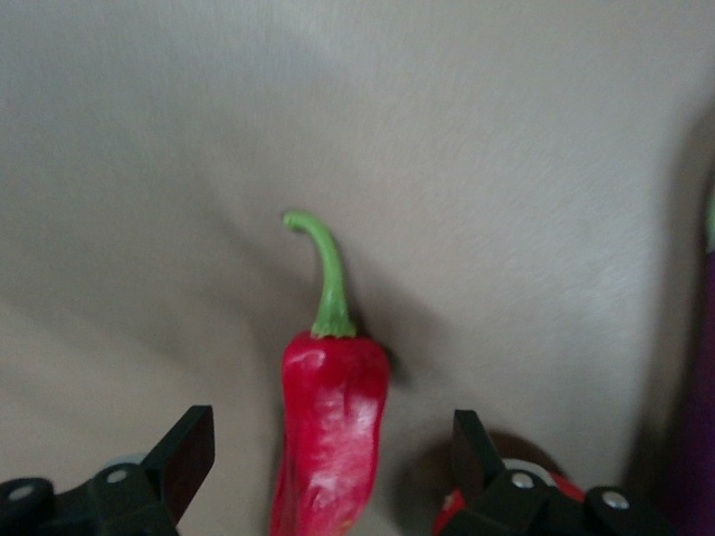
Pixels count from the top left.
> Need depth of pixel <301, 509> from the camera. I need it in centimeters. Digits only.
15.2
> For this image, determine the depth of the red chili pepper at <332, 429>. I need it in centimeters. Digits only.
14.7
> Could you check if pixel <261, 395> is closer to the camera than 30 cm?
Yes
